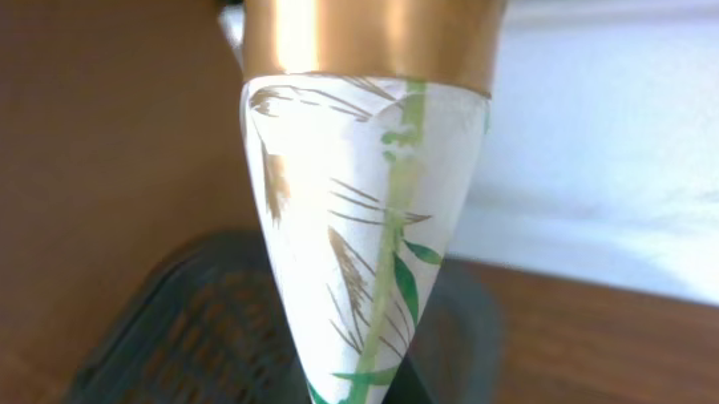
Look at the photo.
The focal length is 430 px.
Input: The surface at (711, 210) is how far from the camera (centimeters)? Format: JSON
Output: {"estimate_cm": 46.1}
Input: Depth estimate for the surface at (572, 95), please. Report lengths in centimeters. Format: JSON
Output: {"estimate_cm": 44.1}
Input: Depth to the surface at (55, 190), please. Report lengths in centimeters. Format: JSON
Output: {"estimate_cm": 36.1}
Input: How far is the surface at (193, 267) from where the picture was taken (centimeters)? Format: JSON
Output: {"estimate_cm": 40.4}
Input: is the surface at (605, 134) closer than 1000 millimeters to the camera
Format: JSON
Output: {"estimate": true}
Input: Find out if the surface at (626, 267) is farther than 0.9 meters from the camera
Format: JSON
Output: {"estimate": false}
